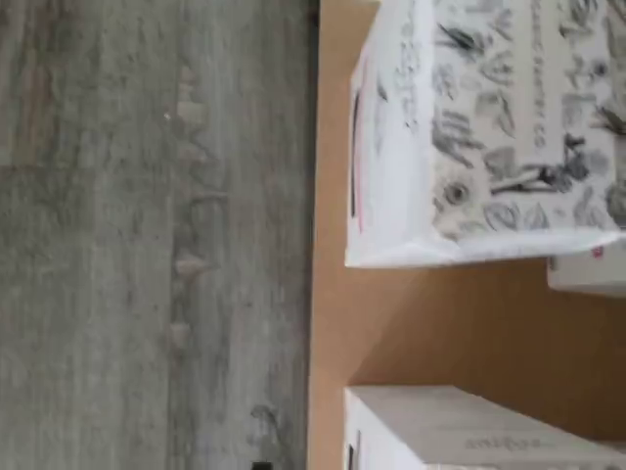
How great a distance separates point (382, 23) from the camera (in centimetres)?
26.4

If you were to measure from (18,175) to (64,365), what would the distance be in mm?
134

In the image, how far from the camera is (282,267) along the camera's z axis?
0.428 metres

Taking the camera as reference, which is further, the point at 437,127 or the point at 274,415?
the point at 274,415

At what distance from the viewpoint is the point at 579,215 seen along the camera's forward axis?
0.179m

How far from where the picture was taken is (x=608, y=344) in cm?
36.2

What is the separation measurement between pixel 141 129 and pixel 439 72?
0.293 metres

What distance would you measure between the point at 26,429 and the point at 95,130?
208 mm

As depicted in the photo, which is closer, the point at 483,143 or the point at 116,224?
the point at 483,143

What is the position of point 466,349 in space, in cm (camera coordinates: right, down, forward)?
(8.8, 6.3, 36.0)

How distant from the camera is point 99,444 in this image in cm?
40.1

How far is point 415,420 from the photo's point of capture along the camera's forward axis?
0.239 meters

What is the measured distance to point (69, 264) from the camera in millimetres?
409

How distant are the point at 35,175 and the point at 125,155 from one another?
2.43 inches

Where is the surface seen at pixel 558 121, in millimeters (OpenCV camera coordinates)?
(72, -38, 181)

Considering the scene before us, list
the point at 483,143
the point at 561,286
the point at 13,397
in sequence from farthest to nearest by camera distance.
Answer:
the point at 13,397 → the point at 561,286 → the point at 483,143

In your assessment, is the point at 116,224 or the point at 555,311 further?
the point at 116,224

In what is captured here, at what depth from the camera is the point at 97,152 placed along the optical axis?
0.419 metres

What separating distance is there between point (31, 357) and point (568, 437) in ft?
1.122

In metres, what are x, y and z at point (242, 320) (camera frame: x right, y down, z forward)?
(-0.057, 0.053, 0.421)

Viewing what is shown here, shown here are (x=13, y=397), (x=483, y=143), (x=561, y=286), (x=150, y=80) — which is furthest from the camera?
(x=150, y=80)

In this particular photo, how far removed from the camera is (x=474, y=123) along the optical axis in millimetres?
182

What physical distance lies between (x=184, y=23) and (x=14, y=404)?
0.291 m
